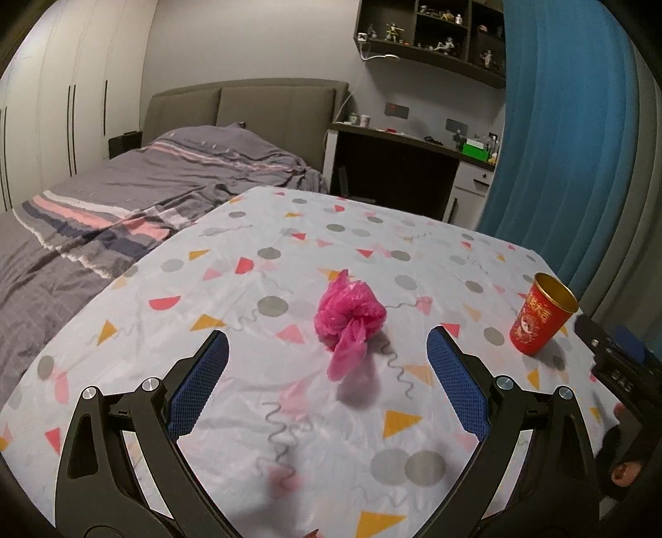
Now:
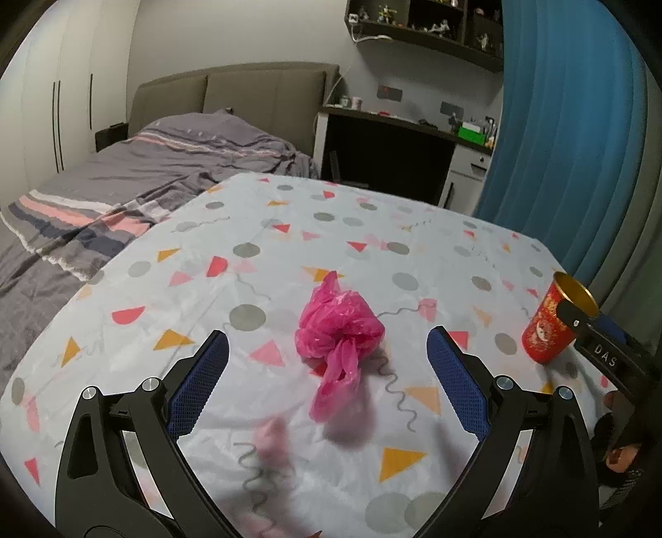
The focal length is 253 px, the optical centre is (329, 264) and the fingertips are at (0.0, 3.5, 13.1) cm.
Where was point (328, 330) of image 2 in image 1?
[342, 311]
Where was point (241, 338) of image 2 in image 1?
[267, 322]
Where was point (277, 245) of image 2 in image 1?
[296, 250]
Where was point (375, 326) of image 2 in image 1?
[379, 308]
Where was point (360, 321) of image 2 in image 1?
[367, 304]
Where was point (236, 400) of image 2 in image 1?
[264, 369]
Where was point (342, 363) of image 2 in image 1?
[351, 339]
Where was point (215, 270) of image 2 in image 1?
[243, 268]
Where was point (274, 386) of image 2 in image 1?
[296, 358]
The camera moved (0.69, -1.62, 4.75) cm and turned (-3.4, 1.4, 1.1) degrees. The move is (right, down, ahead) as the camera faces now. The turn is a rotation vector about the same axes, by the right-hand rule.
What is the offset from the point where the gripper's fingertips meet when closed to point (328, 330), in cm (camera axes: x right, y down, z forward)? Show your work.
Match in image 1: (342, 311)
Lens distortion: small
Corrected for the turn = (342, 311) rotated by (3.4, -1.4, -1.1) degrees = (336, 295)
Disparity in y = 295 − 330 = -35 px
Pixels from centre = 295 − 264 = 31 px
Depth = (focal length × move down − pixels from centre × move ahead) ÷ disparity = (253 × (-1.62) − 31 × 4.75) ÷ (-35) = (-409.86 − 147.25) ÷ (-35) = -557.11 ÷ (-35) = 15.9 cm
Right of the camera = (x − centre x) × depth ÷ focal length = (328 − 329) × 15.9 ÷ 253 = -0.1 cm
Down from the camera = (y − centre y) × depth ÷ focal length = (330 − 264) × 15.9 ÷ 253 = 4.1 cm
Offset = (right, down, depth) − fingertips = (-0.1, 4.1, 15.9) − (0.0, 3.5, 13.1) = (-0.1, 0.6, 2.8) cm
Would closing now pinch that exact spot? no
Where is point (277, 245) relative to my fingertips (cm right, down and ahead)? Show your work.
Match in image 1: (296, 250)
Lens distortion: small
Corrected for the turn = (296, 250) rotated by (3.4, -1.4, -1.1) degrees = (289, 236)
Disparity in x = 289 − 277 = 12 px
Pixels from centre = 289 − 329 = -40 px
Depth = (focal length × move right − pixels from centre × move ahead) ÷ disparity = (253 × 0.69 − (-40) × 4.75) ÷ 12 = (174.57 − (-190)) ÷ 12 = 364.57 ÷ 12 = 30.4 cm
Right of the camera = (x − centre x) × depth ÷ focal length = (277 − 329) × 30.4 ÷ 253 = -6.2 cm
Down from the camera = (y − centre y) × depth ÷ focal length = (245 − 264) × 30.4 ÷ 253 = -2.3 cm
Offset = (right, down, depth) − fingertips = (-6.2, -2.3, 30.4) − (0.0, 3.5, 13.1) = (-6.2, -5.8, 17.3) cm
Would closing now pinch that exact spot? no
